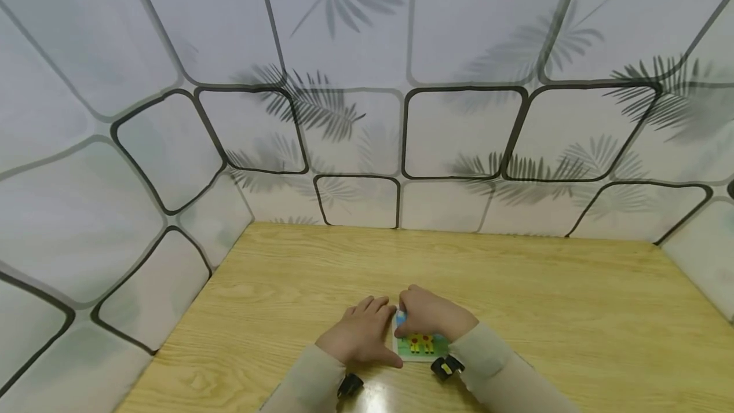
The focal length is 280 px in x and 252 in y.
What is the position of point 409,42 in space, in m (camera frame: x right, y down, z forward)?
(0.062, -0.264, 0.401)

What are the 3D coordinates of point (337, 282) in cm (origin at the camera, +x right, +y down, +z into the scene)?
(-6.2, 17.7, 58.6)

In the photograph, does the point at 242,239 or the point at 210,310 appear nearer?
the point at 210,310

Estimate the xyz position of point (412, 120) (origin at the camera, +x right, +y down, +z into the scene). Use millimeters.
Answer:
(80, -168, 491)

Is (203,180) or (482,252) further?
(482,252)

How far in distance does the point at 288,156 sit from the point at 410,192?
270 millimetres

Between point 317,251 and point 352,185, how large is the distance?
19.5 centimetres

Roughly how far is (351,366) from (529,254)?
467 millimetres

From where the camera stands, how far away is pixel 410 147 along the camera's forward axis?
0.530 m

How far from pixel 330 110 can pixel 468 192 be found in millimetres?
335

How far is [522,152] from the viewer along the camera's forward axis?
1.675ft

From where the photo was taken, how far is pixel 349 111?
0.489 m

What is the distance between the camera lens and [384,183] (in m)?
0.597

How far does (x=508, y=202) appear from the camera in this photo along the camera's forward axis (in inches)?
23.56

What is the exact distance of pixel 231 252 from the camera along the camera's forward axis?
65.9 centimetres

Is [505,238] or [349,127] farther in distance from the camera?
[505,238]

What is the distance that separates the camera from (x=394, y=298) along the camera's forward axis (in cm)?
55.2

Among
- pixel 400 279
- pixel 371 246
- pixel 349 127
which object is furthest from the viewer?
pixel 371 246

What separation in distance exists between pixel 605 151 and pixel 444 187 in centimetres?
28.4

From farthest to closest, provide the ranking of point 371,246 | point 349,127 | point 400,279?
point 371,246
point 400,279
point 349,127

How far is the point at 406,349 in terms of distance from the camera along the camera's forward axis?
47.0cm

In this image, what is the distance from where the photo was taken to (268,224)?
0.747m

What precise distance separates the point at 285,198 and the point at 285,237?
0.366 ft
